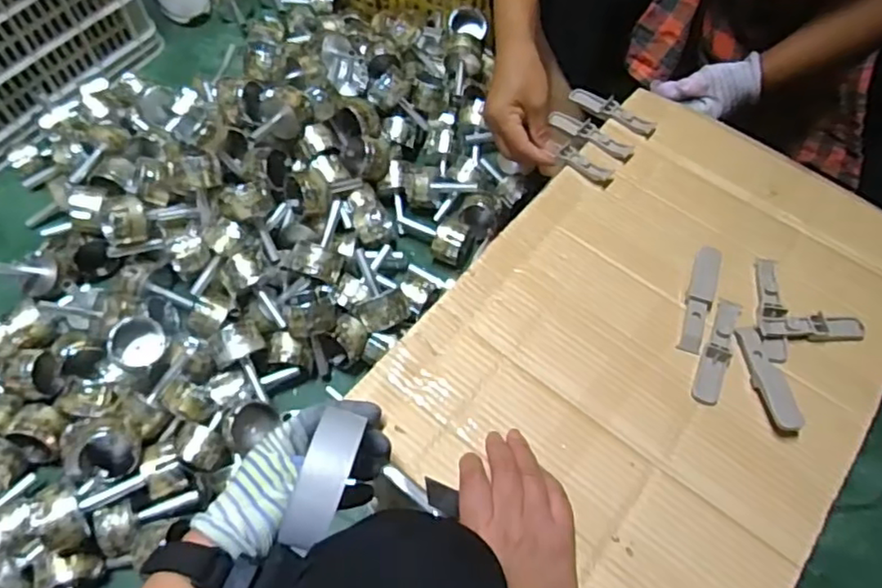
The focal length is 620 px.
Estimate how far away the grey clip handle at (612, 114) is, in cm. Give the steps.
Edge pixels: (569, 96), (655, 128)
Real span ≈ 10.2 cm
Span in the image = √((655 - 569)² + (128 - 96)²) = 92 px
Distance from the camera = focal length × real span / span in the image = 620 × 10.2 / 92 = 68.7 cm
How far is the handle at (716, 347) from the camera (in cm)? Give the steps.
Edge pixels: (733, 305), (700, 404)
Real span ≈ 9.1 cm
Span in the image = √((733 - 700)² + (404 - 305)²) = 104 px
Distance from the camera = focal length × real span / span in the image = 620 × 9.1 / 104 = 54.2 cm
